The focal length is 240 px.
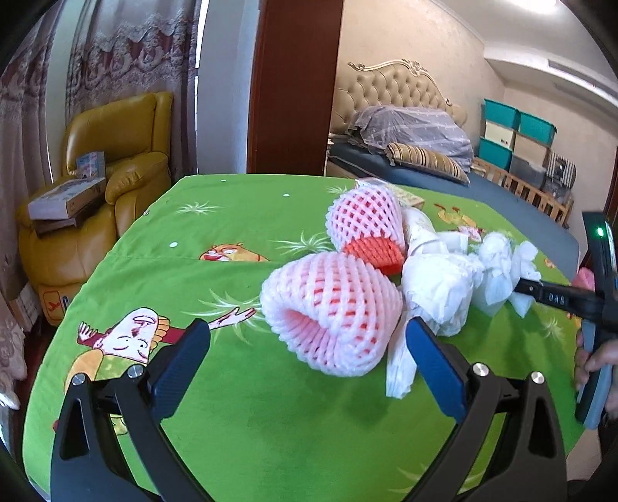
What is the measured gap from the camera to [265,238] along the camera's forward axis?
0.29 m

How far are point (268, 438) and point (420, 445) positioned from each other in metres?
0.10

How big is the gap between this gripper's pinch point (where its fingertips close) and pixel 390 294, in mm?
52

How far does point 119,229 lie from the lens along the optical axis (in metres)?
0.72

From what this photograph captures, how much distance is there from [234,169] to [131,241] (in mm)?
1301

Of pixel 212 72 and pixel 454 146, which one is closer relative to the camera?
pixel 212 72

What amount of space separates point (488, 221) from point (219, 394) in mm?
604

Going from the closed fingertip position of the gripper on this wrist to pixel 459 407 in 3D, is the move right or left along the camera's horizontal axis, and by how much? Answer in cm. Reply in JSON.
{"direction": "right", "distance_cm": 5.0}

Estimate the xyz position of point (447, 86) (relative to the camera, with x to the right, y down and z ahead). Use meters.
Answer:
(1.679, -2.033, 1.991)

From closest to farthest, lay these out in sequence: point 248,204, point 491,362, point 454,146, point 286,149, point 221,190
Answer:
point 491,362 → point 248,204 → point 221,190 → point 286,149 → point 454,146

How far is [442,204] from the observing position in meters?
0.47

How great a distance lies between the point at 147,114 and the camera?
1007 millimetres

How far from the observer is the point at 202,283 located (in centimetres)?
21.7

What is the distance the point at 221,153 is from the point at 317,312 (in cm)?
149.5

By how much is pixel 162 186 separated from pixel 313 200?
40.10 inches

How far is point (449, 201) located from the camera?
1.627ft

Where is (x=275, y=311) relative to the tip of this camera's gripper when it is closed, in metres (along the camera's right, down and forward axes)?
(-0.020, 0.000, 0.009)

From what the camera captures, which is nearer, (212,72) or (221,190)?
(221,190)

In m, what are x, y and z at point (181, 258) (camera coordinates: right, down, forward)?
(-0.144, 0.005, 0.243)

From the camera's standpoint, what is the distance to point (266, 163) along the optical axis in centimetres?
74.3

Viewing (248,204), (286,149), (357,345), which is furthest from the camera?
(286,149)

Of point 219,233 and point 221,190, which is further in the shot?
point 221,190

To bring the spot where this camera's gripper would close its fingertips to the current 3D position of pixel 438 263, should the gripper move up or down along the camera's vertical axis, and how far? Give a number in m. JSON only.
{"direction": "up", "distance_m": 0.027}

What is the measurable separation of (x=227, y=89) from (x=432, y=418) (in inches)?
62.07

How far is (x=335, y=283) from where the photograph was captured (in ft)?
0.42

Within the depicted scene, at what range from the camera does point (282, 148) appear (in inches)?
28.86

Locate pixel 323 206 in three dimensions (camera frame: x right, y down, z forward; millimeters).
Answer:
(23, -76, 380)
